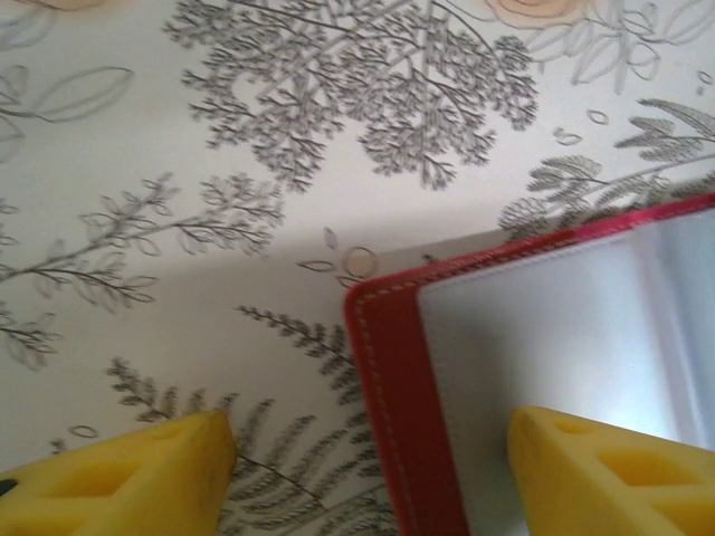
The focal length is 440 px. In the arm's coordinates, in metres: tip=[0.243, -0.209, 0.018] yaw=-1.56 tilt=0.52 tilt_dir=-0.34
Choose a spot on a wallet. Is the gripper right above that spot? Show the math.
Wallet: pixel (587, 321)
Spot straight below the gripper: (369, 427)
Error right in the image ≈ 0.055 m
Error up in the image ≈ 0.021 m
Image right, in the arm's axes = (cos(yaw), sin(yaw)) = (cos(-1.56), sin(-1.56)) = (0.011, -1.000)
Image up, in the arm's axes = (-sin(yaw), cos(yaw)) = (1.000, 0.011)
Move = error right * image right + error up * image up = 0.055 * (0.011, -1.000) + 0.021 * (1.000, 0.011) = (0.022, -0.055) m
Target = tip + move = (0.243, -0.209) + (0.022, -0.055) = (0.265, -0.264) m
Length of the move = sqrt(0.022^2 + (-0.055)^2) = 0.059 m
Lined up (within 0.02 m)? 0.059 >= 0.02, so no
